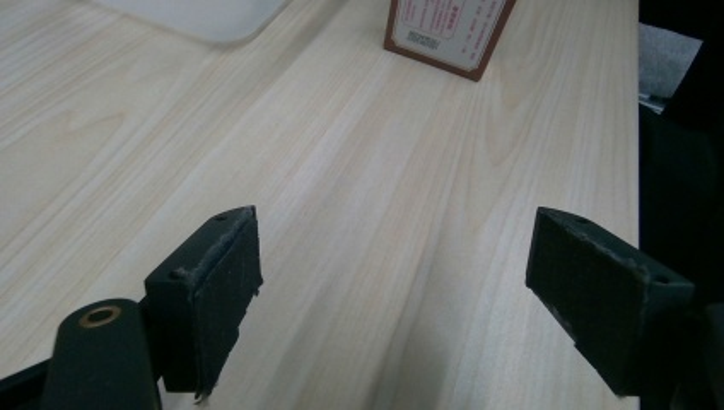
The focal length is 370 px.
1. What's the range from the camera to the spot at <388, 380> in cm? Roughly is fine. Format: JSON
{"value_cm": 12}
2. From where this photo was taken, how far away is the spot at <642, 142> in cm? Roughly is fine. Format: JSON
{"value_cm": 30}
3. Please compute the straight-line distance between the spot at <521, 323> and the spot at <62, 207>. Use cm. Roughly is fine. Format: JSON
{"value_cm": 18}
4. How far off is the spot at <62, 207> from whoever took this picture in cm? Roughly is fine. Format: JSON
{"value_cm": 14}
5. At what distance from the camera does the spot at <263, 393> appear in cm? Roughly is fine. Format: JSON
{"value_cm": 12}
